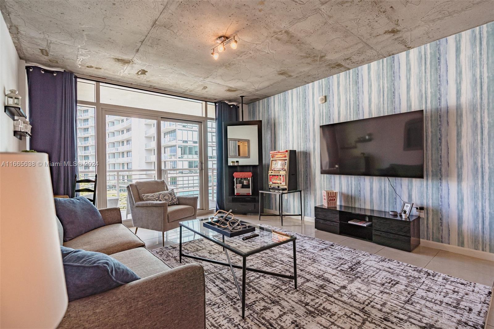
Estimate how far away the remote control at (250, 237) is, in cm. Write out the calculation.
Edges: (242, 239), (258, 234)
Physical span parallel to the image plane ≈ 15.9 cm
Apparent span = √((258 − 242)² + (239 − 234)²) = 17 px
Focal length ≈ 240 px
Distance from the camera = focal length × physical span / apparent span = 240 × 15.9 / 17 = 224.5 cm
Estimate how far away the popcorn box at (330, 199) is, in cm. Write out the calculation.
Edges: (330, 190), (330, 207)
Physical span parallel to the image plane ≈ 27.4 cm
Apparent span = 207 − 190 = 17 px
Distance from the camera = focal length × physical span / apparent span = 240 × 27.4 / 17 = 386.8 cm
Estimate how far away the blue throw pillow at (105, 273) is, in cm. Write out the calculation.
Edges: (65, 277), (140, 277)
Physical span parallel to the image plane ≈ 31.1 cm
Apparent span = 140 − 65 = 75 px
Distance from the camera = focal length × physical span / apparent span = 240 × 31.1 / 75 = 99.5 cm
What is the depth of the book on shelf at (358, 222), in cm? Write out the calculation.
Edges: (348, 221), (371, 225)
Physical span parallel to the image plane ≈ 33.2 cm
Apparent span = √((371 − 348)² + (225 − 221)²) = 23 px
Distance from the camera = focal length × physical span / apparent span = 240 × 33.2 / 23 = 346.4 cm
